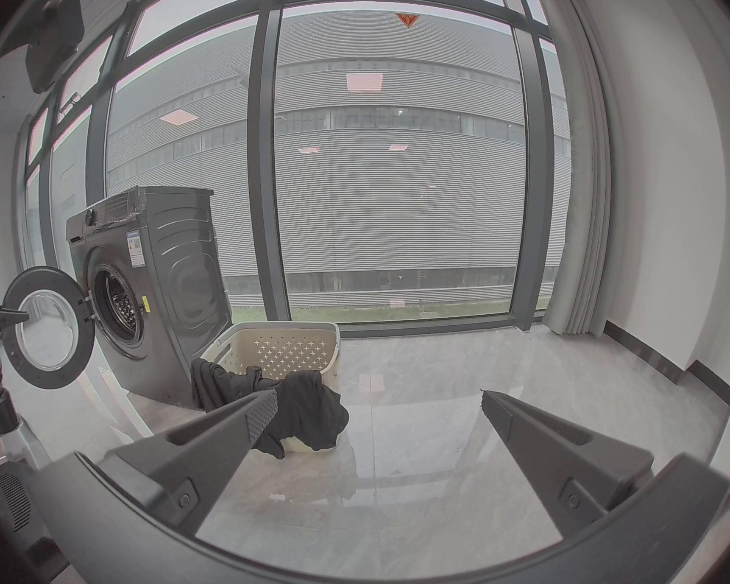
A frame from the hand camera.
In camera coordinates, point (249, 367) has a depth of 49 centimeters.
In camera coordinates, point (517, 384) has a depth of 79 centimeters.
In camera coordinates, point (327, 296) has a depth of 123 centimeters.
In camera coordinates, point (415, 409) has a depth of 75 centimeters.
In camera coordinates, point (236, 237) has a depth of 109 centimeters.
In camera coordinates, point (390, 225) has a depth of 110 centimeters.
